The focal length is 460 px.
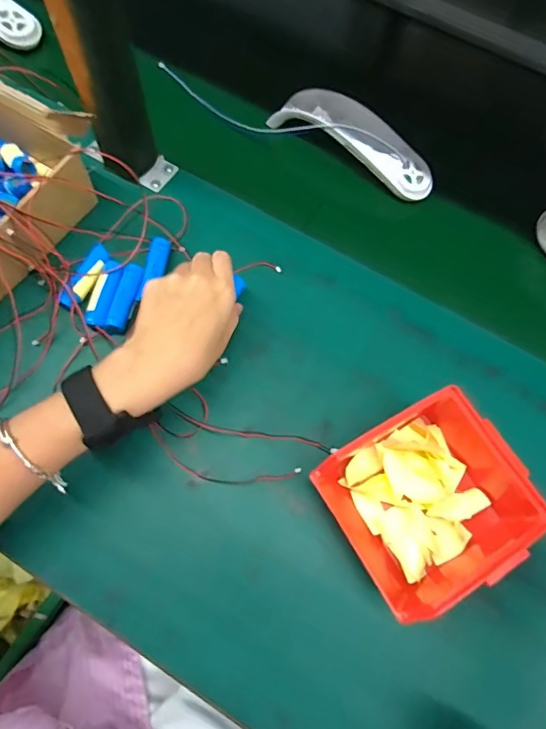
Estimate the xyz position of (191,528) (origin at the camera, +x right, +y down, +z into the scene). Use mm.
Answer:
(-66, 135, 373)

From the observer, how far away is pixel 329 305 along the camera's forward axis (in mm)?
452

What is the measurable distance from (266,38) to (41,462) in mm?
1246

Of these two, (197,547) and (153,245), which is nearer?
(197,547)

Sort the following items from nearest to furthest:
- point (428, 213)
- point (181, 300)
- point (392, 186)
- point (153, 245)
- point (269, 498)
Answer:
1. point (181, 300)
2. point (269, 498)
3. point (153, 245)
4. point (392, 186)
5. point (428, 213)

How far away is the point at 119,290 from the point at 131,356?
132 millimetres

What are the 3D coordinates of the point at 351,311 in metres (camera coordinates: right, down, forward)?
(0.077, -0.053, 0.450)

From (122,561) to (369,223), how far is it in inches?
18.10

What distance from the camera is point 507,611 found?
0.414m

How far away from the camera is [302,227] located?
598 millimetres

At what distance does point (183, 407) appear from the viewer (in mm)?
396

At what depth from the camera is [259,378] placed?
41.7 centimetres

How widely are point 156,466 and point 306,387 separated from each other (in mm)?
148

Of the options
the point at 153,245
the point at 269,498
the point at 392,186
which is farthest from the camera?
the point at 392,186

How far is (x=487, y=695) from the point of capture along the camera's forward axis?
0.395 m

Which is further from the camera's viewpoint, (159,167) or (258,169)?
(258,169)

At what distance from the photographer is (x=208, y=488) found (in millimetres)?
383

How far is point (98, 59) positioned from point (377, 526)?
0.451 m

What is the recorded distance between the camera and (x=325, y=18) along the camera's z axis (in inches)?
44.03

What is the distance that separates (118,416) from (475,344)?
33.3 cm

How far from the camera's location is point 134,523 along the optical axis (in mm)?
366

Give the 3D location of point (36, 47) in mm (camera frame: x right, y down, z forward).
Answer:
(-296, -397, 570)

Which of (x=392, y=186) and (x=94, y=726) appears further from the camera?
(x=392, y=186)
